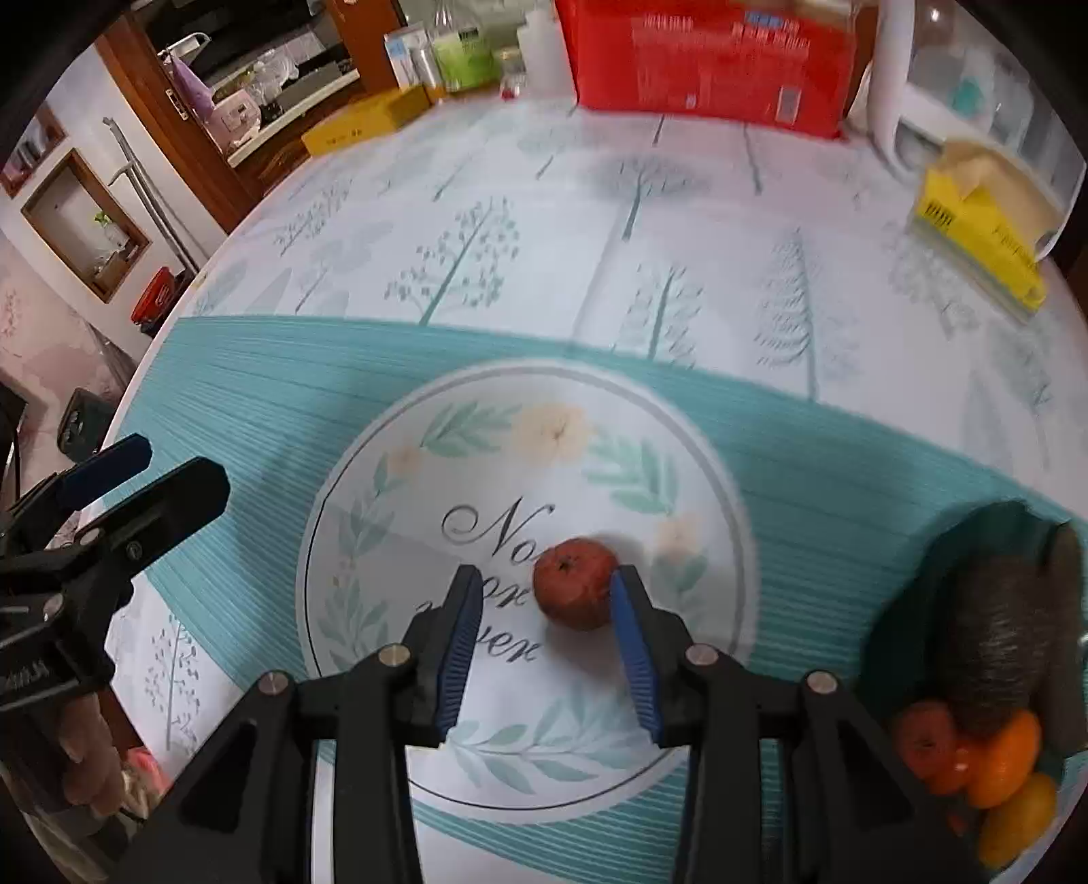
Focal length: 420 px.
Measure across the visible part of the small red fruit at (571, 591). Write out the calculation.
Actual size ≈ 3.1 cm
Edges: (566, 627), (581, 537)
Size in pixels = √((581 - 566)² + (627 - 537)²) = 91 px
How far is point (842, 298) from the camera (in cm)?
18.0
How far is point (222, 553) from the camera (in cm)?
18.8
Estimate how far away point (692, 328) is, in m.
0.187
